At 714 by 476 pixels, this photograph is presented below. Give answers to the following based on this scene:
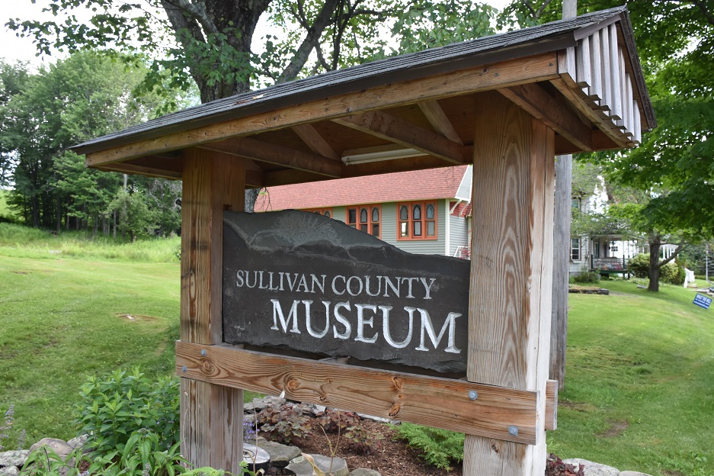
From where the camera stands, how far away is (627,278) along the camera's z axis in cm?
3415

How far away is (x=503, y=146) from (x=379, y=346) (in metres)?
1.08

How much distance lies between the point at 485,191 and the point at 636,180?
8.39 metres

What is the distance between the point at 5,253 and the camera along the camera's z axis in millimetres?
18510

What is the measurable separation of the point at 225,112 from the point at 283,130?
38.8 inches

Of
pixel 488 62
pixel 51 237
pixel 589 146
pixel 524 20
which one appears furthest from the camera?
pixel 51 237

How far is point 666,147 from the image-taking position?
887cm

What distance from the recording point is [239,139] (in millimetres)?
3186

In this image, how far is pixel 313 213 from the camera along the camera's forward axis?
2.81 meters

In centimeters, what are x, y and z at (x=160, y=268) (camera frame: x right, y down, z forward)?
(-764, 117, 2110)

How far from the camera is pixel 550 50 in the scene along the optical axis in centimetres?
166

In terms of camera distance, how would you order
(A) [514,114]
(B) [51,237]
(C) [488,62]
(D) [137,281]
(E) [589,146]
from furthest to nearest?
1. (B) [51,237]
2. (D) [137,281]
3. (E) [589,146]
4. (A) [514,114]
5. (C) [488,62]

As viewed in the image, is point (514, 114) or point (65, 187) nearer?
point (514, 114)

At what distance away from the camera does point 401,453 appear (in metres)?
4.44

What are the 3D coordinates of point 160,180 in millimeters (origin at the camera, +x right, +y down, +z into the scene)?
(-13044, -3815, 36093)

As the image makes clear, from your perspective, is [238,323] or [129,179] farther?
[129,179]

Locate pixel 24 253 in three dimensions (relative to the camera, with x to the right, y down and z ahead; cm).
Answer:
(-1164, 55, 1902)

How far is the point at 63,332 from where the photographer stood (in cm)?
888

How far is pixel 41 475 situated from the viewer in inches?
116

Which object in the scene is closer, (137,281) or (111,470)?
(111,470)

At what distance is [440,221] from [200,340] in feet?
60.2

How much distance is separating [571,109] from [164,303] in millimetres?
10913

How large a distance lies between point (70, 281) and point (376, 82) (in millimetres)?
13346
